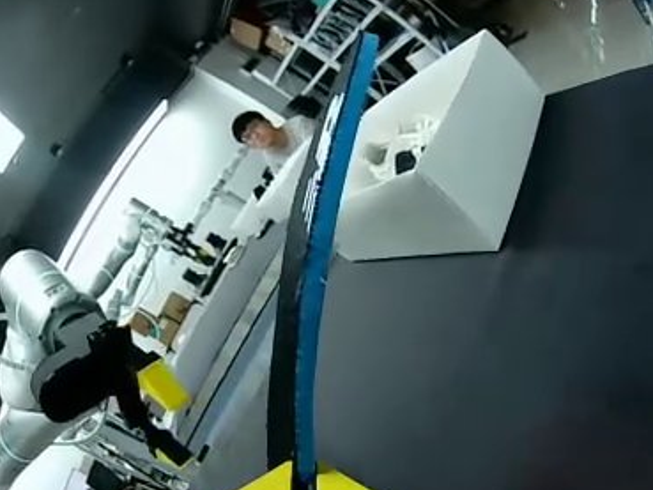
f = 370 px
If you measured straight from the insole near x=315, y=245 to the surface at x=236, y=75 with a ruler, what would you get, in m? 5.31 meters
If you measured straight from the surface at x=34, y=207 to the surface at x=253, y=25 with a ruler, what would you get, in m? 3.53 meters
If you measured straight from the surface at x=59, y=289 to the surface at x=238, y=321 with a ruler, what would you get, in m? 1.01 meters
